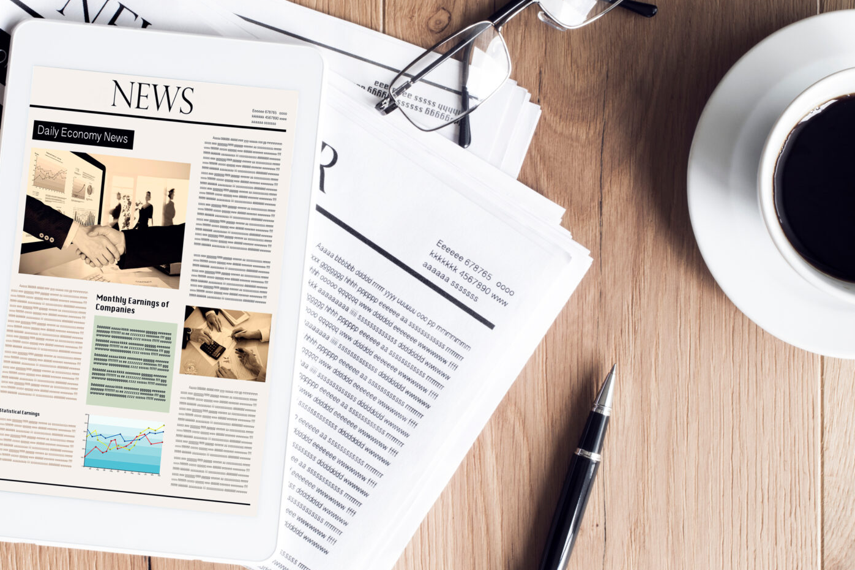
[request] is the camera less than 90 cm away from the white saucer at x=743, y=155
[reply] Yes
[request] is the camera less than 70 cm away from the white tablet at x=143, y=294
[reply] Yes
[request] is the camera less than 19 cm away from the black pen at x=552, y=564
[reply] No
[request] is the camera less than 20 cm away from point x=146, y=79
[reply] No
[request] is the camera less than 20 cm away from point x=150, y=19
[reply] No
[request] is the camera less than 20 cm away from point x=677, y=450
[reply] No
